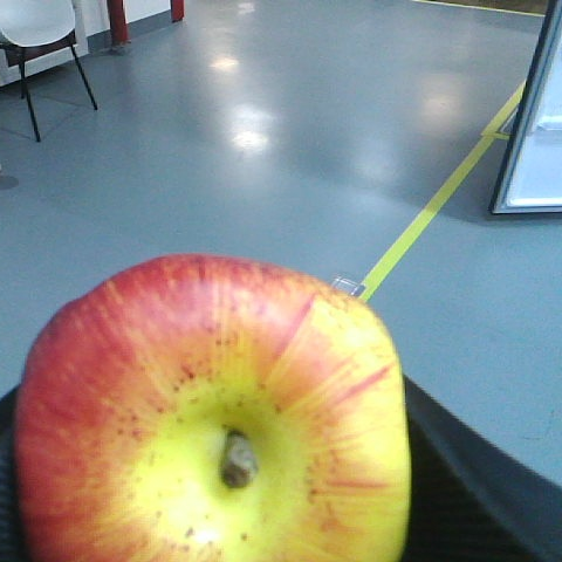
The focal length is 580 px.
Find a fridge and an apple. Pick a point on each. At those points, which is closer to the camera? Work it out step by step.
Fridge: at (548, 175), depth ≈ 207.4 cm
Apple: at (210, 403), depth ≈ 9.1 cm
Depths: 9.1 < 207.4
Answer: apple
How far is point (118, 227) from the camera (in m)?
2.262
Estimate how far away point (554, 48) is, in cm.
178.8
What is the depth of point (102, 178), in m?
2.595
